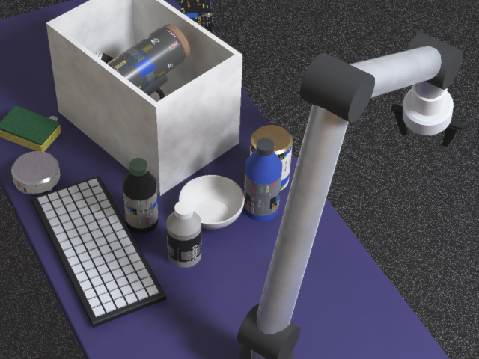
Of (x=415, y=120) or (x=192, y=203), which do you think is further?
(x=192, y=203)

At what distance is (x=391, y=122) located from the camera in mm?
3301

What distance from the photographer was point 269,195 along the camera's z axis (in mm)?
1743

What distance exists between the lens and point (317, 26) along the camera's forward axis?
3.628 metres

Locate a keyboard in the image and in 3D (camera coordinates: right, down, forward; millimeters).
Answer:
[97,250], at (-242, 122, 1713)

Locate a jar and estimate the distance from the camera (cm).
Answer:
[152, 56], 176.8 cm

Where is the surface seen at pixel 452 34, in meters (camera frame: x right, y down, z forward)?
(0.767, -0.522, 3.619)

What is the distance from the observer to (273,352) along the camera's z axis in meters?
1.478

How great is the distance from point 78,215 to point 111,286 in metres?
0.167

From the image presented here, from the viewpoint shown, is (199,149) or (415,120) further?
(199,149)

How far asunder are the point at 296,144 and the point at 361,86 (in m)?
1.976

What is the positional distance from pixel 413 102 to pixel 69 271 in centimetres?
63.6

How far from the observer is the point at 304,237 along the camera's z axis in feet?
4.534

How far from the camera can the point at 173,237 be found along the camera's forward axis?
166.5 centimetres

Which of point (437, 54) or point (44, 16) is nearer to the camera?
point (437, 54)

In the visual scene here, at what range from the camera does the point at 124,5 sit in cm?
191.6

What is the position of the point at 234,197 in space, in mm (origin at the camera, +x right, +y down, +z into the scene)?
(-9, 32, 1800)

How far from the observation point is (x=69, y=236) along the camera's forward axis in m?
1.733

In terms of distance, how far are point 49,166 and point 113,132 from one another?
0.426 ft
